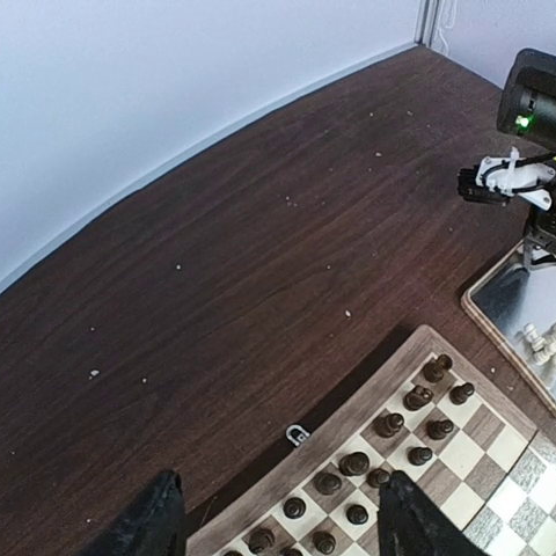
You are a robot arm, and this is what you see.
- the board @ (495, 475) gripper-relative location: 173 mm right, 156 mm down and 112 mm forward
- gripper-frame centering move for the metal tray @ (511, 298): 240 mm right and 69 mm down
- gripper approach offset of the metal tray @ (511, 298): 262 mm
